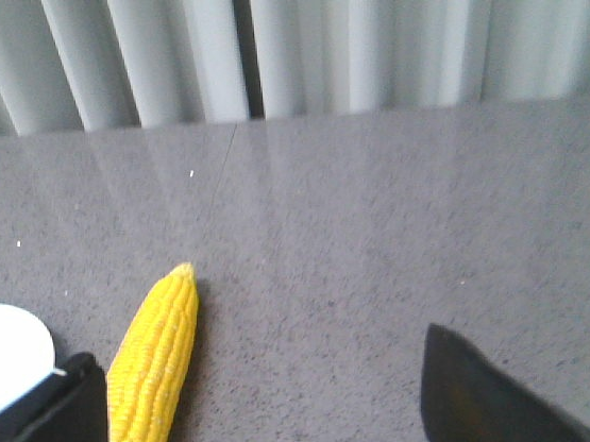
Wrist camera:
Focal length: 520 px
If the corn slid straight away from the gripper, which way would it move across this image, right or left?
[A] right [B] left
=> [B]
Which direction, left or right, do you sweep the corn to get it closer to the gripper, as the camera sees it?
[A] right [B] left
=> [A]
